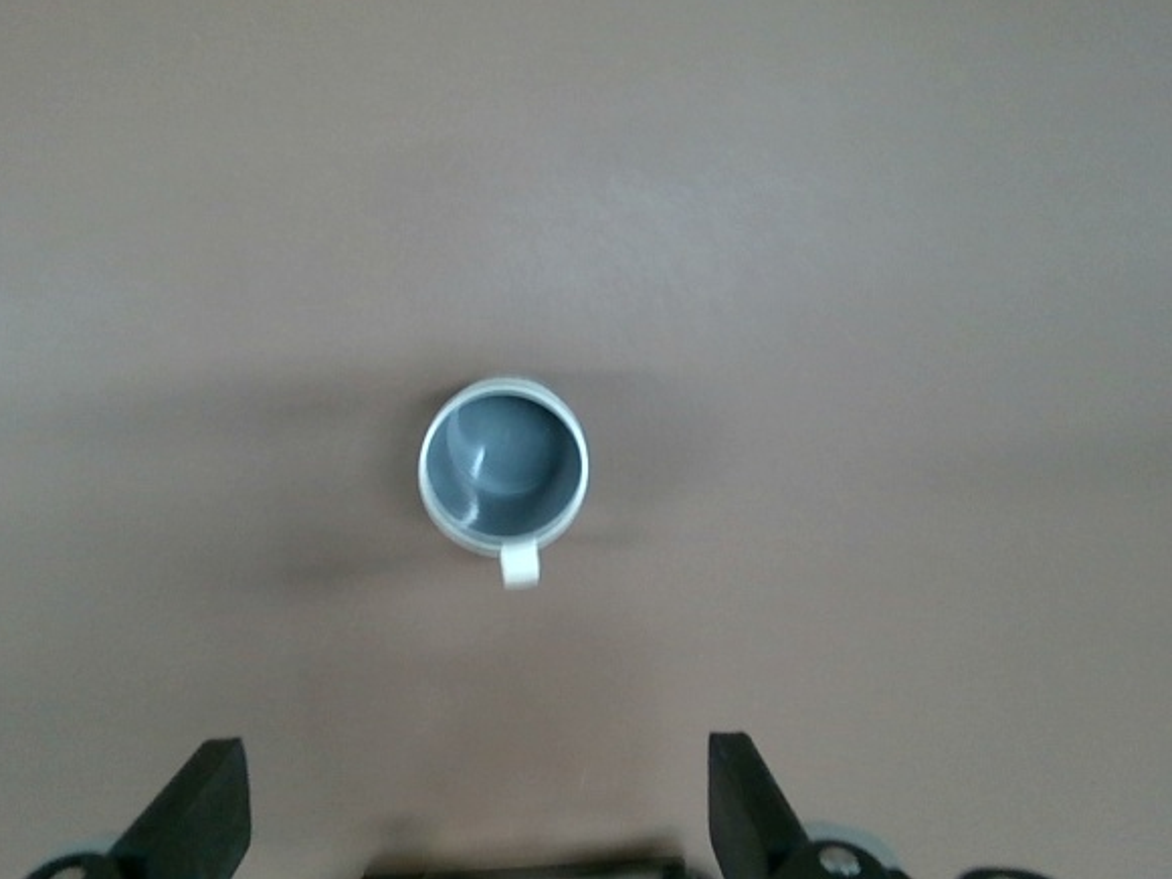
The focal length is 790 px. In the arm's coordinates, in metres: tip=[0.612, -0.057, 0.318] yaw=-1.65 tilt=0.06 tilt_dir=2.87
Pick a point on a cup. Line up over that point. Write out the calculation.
Cup: pixel (506, 449)
Going straight down, the gripper lands at: (513, 472)
Error right in the image ≈ -0.004 m
Error up in the image ≈ 0.015 m
Image right, in the arm's axes = (cos(yaw), sin(yaw)) = (cos(-1.65), sin(-1.65)) = (-0.079, -0.997)
Image up, in the arm's axes = (-sin(yaw), cos(yaw)) = (0.997, -0.079)
Move = error right × image right + error up × image up = -0.004 × (-0.079, -0.997) + 0.015 × (0.997, -0.079) = (0.015, 0.003) m
New position = tip + move = (0.612, -0.057) + (0.015, 0.003) = (0.627, -0.054) m
Length of the move = √(0.015² + 0.003²) = 0.015 m
Lined up already (within 0.02 m)? 0.015 < 0.02, so yes
